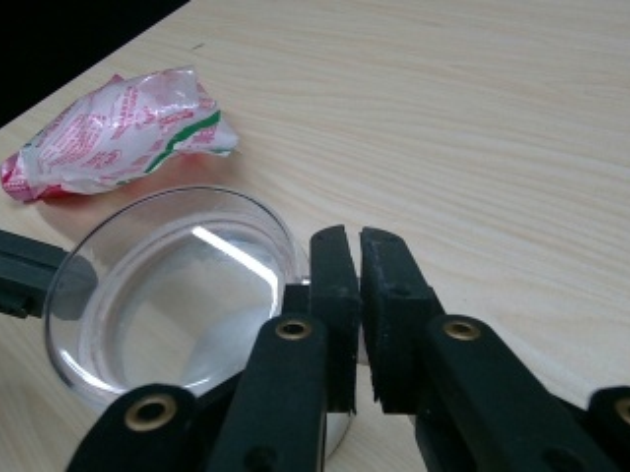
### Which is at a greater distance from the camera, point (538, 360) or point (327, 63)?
Point (327, 63).

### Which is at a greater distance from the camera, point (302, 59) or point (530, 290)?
Point (302, 59).

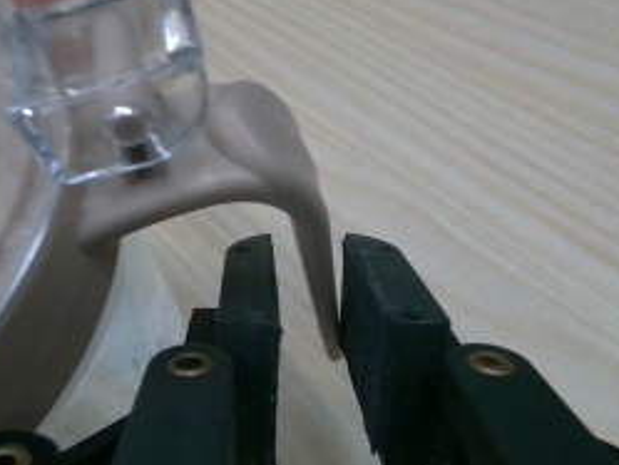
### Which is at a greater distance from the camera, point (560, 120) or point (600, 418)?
Point (560, 120).

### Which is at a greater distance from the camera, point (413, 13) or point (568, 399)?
Point (413, 13).

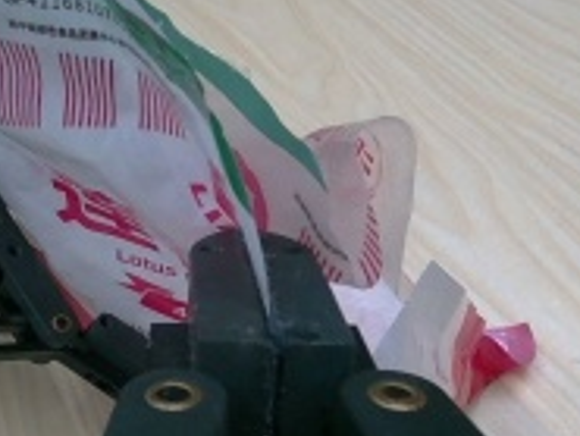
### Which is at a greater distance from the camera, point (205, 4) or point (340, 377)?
Point (205, 4).

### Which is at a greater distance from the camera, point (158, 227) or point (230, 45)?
Point (230, 45).

